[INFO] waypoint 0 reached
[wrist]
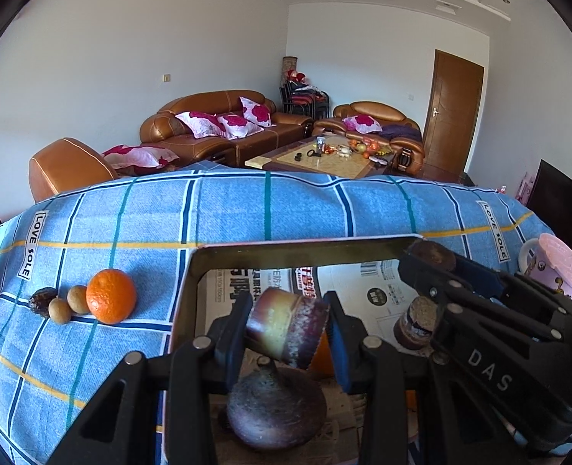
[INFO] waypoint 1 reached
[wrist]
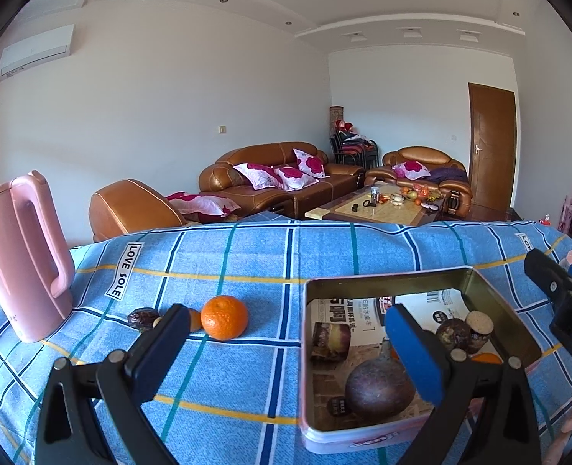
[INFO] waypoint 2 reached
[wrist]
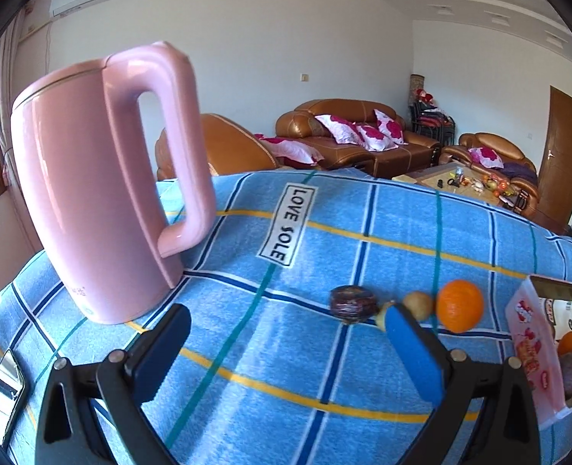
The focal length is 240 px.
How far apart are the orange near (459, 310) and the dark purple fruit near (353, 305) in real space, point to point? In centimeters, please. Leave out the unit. 9
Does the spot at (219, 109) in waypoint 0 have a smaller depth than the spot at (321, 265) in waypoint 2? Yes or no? no
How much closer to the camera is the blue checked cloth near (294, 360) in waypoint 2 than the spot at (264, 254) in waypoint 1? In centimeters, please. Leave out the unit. 14
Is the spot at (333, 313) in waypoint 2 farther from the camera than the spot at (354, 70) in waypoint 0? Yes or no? no
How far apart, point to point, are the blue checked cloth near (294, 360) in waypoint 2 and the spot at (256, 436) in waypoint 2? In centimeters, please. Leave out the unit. 6
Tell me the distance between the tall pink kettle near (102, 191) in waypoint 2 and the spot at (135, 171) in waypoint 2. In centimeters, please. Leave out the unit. 3
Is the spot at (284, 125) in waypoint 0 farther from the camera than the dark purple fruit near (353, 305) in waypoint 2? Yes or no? yes
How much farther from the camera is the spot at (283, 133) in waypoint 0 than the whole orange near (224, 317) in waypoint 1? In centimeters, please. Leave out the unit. 236
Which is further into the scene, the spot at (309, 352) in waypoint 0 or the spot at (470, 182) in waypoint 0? spot at (470, 182) in waypoint 0
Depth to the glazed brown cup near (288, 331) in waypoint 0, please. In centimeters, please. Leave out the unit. 9
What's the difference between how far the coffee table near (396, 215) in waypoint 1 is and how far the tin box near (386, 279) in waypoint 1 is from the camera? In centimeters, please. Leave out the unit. 120
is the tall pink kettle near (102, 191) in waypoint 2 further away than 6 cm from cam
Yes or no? yes
